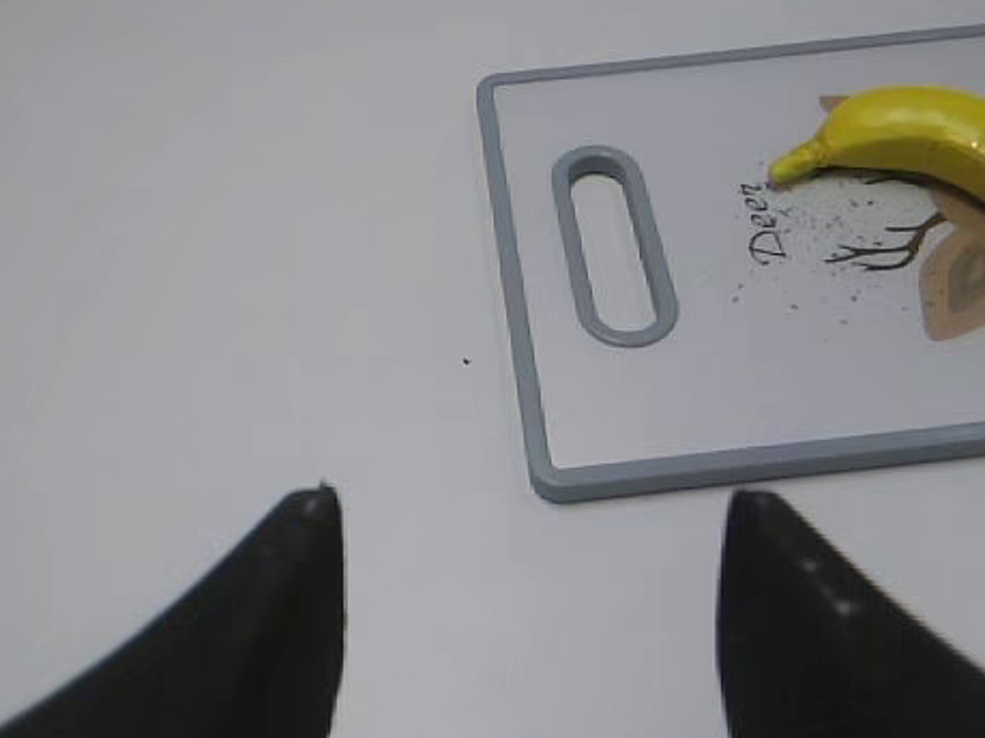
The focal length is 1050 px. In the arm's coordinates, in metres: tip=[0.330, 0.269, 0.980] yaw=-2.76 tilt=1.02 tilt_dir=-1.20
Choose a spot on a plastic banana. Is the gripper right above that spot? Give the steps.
Plastic banana: at (966, 140)
Where the gripper would land: below the picture
Error right in the picture ≈ 0.185 m
Error up in the picture ≈ 0.267 m
Picture right, in the arm's axes = (cos(yaw), sin(yaw)) = (cos(-2.76), sin(-2.76)) = (-0.928, -0.372)
Picture up, in the arm's axes = (-sin(yaw), cos(yaw)) = (0.372, -0.928)
Move = error right * picture right + error up * picture up = 0.185 * (-0.928, -0.372) + 0.267 * (0.372, -0.928) = (-0.072, -0.317) m
Goal = tip + move = (0.330, 0.269) + (-0.072, -0.317) = (0.258, -0.048) m
Distance to move = sqrt((-0.072)^2 + (-0.317)^2) = 0.325 m
Lined up (within 0.02 m)? 0.325 >= 0.02, so no
